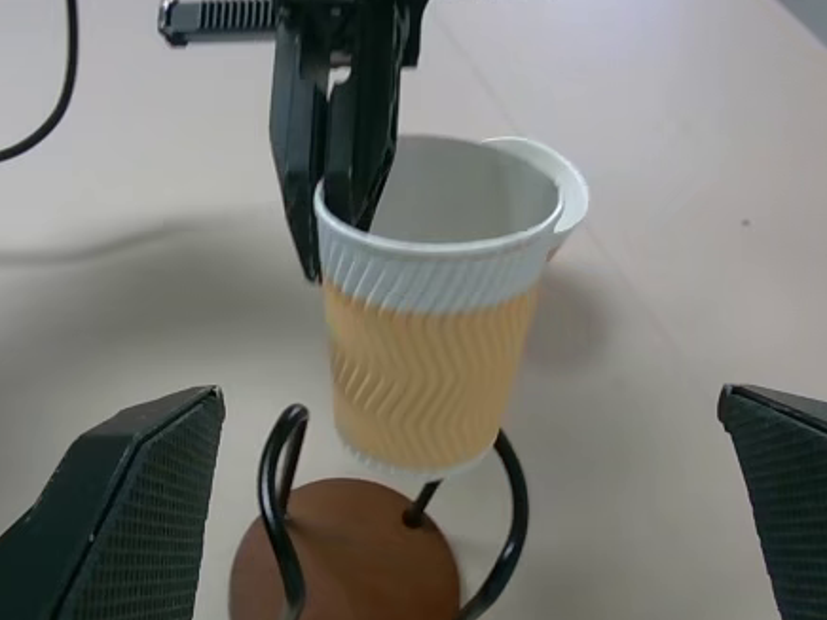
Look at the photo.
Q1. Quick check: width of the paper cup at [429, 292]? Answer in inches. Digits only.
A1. 2.3

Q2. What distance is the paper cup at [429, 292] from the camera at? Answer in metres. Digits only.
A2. 0.185

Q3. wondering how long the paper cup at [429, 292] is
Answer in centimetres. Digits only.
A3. 10.4

